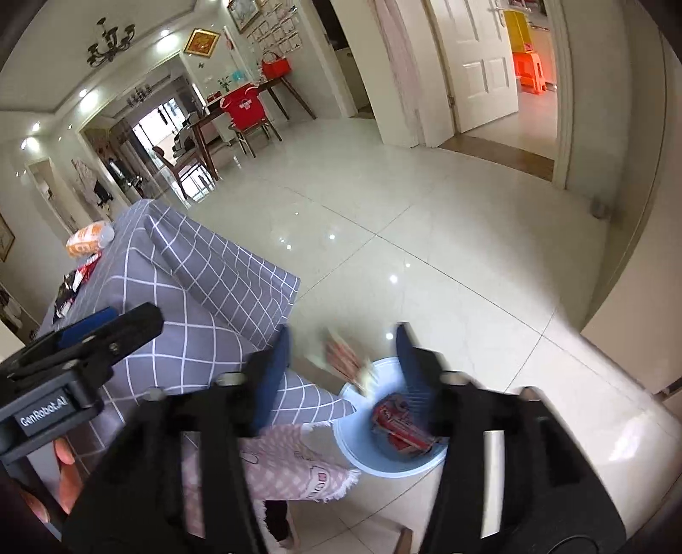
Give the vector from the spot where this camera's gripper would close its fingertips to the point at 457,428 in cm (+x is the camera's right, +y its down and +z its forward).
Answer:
(3.1, 0.9, -7.2)

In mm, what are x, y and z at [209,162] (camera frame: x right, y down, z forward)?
(-1493, -1129, 2513)

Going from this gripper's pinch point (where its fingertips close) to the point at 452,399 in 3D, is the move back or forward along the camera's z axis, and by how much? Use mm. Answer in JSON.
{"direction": "back", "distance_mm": 58}

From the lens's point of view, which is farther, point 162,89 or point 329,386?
point 162,89

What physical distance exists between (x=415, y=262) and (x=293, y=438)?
75.0 centimetres

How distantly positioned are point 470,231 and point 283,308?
2.680 ft

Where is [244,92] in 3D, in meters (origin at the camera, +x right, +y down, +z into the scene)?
(-1.019, -1.775, 2.169)

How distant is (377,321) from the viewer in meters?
0.873

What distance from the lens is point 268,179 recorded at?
2036 millimetres

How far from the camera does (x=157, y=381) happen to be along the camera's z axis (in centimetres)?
18.6

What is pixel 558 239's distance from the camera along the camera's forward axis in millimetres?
789

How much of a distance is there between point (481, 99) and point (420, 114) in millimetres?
585

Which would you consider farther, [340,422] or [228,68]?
[228,68]

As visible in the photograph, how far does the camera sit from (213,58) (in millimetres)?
2944

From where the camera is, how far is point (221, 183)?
8.201 ft

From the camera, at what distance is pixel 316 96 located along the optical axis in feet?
8.408

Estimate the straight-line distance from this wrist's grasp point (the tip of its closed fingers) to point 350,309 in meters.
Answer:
0.828

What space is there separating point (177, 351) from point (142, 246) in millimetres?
115

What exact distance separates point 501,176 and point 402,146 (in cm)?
75.3

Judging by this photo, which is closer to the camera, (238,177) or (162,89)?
(238,177)

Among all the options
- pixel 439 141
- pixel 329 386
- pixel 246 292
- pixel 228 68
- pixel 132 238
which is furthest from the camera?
pixel 228 68

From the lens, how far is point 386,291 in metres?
0.944

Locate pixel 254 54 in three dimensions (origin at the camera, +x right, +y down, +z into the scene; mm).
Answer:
(-1253, -2970, 2707)

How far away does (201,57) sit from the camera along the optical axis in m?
2.839

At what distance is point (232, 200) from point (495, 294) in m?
2.019

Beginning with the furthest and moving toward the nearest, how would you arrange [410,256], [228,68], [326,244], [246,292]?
[228,68]
[326,244]
[410,256]
[246,292]

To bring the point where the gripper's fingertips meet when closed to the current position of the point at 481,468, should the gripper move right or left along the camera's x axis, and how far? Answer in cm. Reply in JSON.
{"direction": "right", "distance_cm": 3.2}
